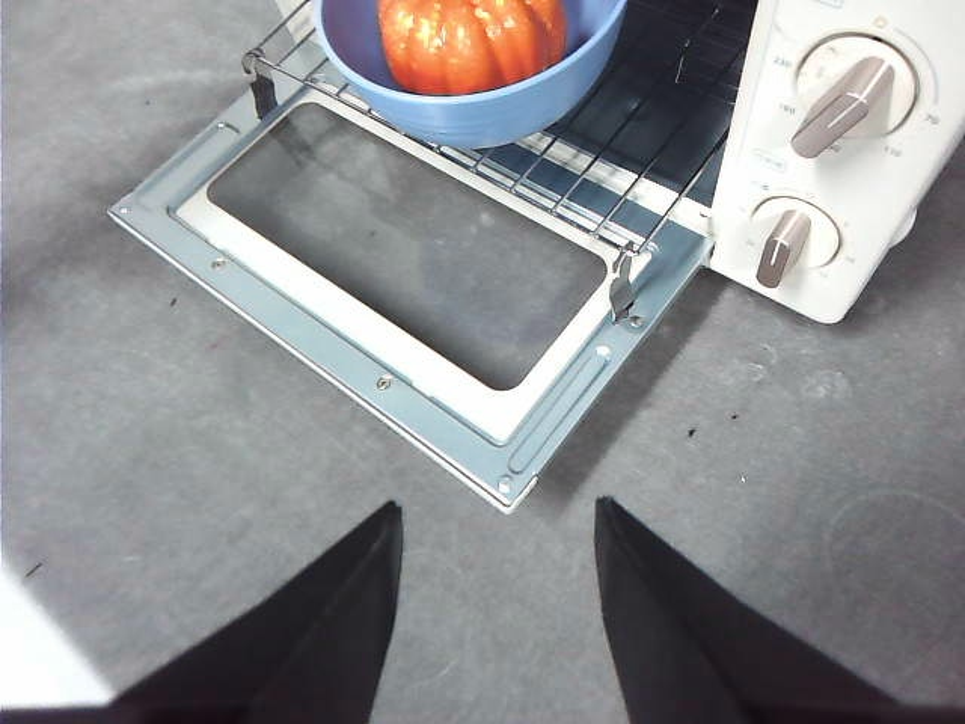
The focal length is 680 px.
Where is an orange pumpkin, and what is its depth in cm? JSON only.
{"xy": [447, 46], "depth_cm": 27.9}
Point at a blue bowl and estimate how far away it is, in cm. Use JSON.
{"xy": [498, 116], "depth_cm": 27.5}
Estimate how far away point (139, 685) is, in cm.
7.0
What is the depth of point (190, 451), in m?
0.361
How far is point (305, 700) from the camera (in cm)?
7.8
